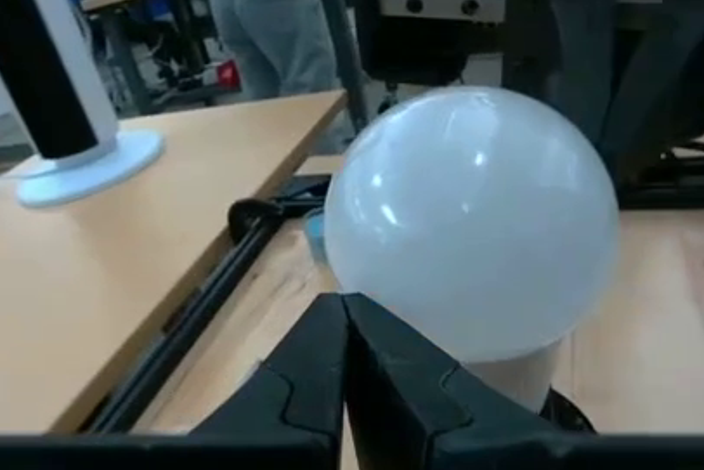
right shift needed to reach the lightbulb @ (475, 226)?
Yes
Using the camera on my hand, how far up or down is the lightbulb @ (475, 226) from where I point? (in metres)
Up by 0.017 m
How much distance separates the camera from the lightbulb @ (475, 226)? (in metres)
0.110 m
